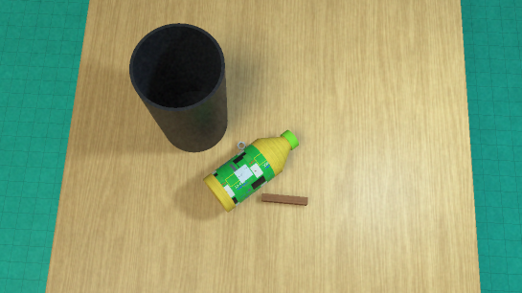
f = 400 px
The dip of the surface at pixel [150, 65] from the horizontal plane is 89 degrees.
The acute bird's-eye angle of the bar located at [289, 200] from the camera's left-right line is 5 degrees.
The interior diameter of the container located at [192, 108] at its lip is 11 cm.
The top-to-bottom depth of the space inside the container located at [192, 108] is 18 cm.
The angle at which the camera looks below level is 73 degrees.
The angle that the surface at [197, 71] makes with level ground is 89 degrees.
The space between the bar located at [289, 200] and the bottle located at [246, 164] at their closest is 1 cm.
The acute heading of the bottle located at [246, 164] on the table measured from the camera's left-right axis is 38 degrees.
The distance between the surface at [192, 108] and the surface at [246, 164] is 14 cm.
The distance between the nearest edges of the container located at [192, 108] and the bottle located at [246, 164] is 4 cm.
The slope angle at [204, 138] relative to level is 89 degrees.
